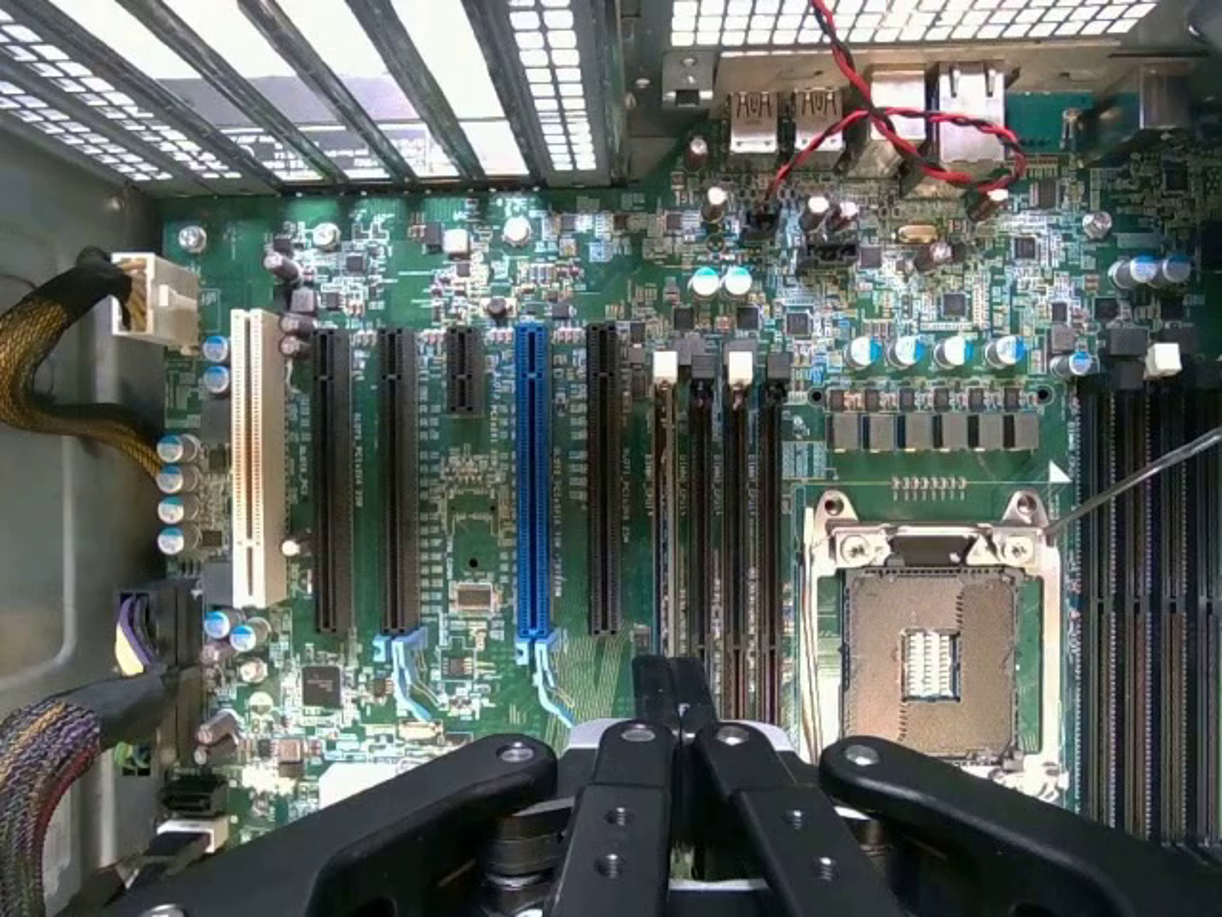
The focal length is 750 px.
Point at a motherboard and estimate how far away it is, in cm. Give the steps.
Position in the image: (503, 447)
Opposite edges: (162, 486), (1151, 447)
Span in the image = sqrt((1151 - 162)^2 + (486 - 447)^2) = 990 px
Real span: about 29.1 cm
Distance from the camera = focal length * real span / span in the image = 750 * 29.1 / 990 = 22.0 cm
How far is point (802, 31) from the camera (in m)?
0.181
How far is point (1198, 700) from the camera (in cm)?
21.8
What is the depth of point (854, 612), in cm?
22.2
